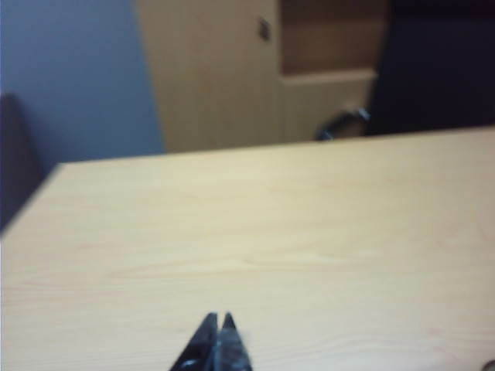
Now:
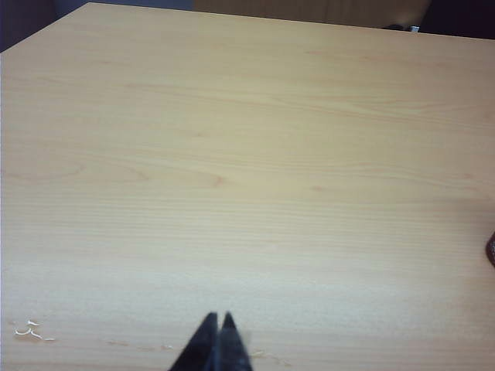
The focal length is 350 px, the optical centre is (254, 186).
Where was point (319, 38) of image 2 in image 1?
[280, 167]
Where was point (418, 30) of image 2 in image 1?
[369, 113]
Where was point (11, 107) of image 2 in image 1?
out of view
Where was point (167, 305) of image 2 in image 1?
out of view
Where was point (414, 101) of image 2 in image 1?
[374, 233]
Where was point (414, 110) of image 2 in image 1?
[374, 244]
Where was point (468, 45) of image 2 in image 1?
[412, 145]
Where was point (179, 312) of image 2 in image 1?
out of view
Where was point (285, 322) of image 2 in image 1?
out of view
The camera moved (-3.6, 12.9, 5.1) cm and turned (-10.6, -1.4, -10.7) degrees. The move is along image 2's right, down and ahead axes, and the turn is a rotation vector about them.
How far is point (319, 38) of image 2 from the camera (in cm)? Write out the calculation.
In image 1: (280, 167)
Lens distortion: small
Corrected for the turn = (280, 167) rotated by (10.6, 1.4, 10.7) degrees = (299, 107)
Shift in y = 107 - 38 = 69 px
Pixels from centre = 107 - 186 = -79 px
Depth = (focal length * move down - pixels from centre * move ahead) / shift = (350 * 12.9 - (-79) * 5.1) / 69 = (4515 - (-402.9)) / 69 = 4917.9 / 69 = 71.3 cm
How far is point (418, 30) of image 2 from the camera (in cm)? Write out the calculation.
In image 1: (369, 113)
Lens distortion: small
Corrected for the turn = (369, 113) rotated by (10.6, 1.4, 10.7) degrees = (403, 67)
Shift in y = 67 - 30 = 37 px
Pixels from centre = 67 - 186 = -119 px
Depth = (focal length * move down - pixels from centre * move ahead) / shift = (350 * 12.9 - (-119) * 5.1) / 37 = (4515 - (-606.9)) / 37 = 5121.9 / 37 = 138.4 cm
